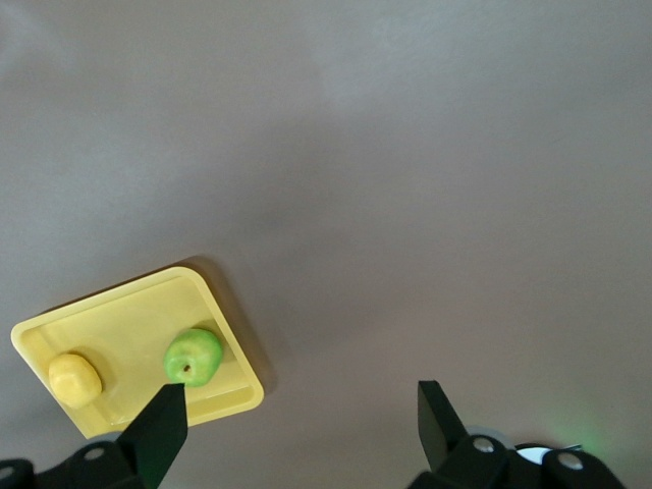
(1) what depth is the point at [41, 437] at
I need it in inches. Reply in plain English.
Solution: 28.3 inches from the camera.
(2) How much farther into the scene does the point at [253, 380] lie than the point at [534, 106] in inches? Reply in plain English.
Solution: The point at [253, 380] is farther by 5.3 inches.
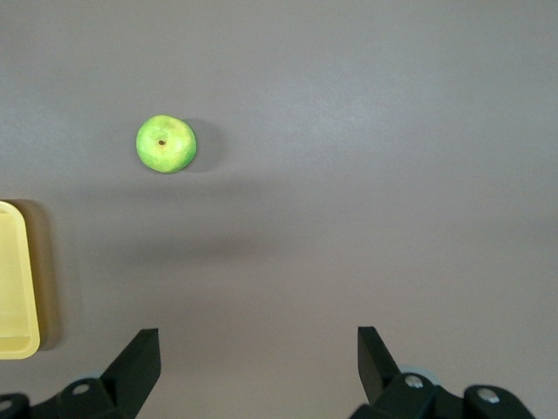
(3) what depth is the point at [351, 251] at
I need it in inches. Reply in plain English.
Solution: 22.0 inches from the camera.
